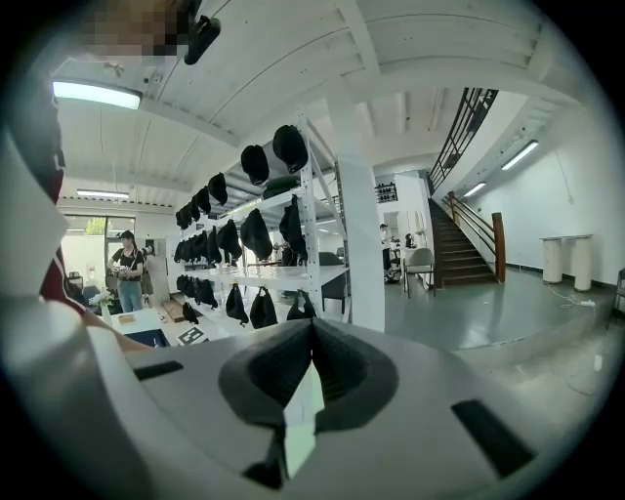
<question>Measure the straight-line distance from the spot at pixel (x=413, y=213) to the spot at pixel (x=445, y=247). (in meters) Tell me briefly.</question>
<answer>Roughly 1.07 meters.</answer>
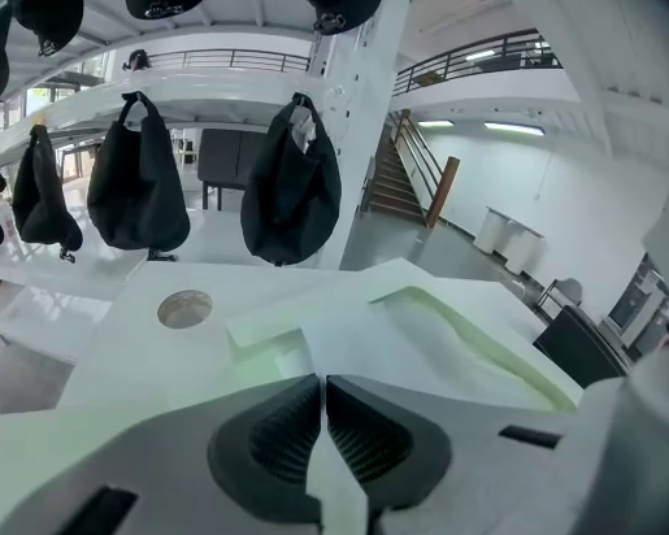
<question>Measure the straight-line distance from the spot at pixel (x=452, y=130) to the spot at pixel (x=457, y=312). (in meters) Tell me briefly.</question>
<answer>Roughly 5.11 meters.</answer>
